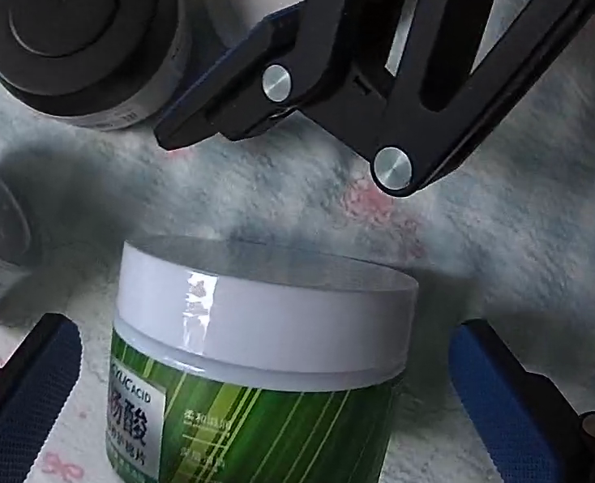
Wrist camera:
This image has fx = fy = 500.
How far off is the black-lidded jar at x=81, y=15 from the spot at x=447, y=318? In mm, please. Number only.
124
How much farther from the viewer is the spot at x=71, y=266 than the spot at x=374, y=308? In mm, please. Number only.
53
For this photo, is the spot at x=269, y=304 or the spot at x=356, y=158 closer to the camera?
spot at x=269, y=304
